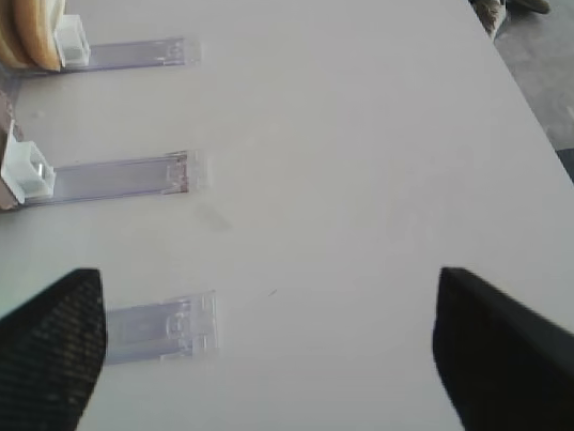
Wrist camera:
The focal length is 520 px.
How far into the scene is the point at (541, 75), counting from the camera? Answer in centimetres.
151.5 cm.
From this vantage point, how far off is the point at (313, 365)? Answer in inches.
12.6 in.
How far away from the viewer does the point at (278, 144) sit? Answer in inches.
16.5 in.
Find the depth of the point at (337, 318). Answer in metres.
0.337 m.
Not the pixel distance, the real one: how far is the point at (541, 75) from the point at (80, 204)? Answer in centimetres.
148.5 cm.
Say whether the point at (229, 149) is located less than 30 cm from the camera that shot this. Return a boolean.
False
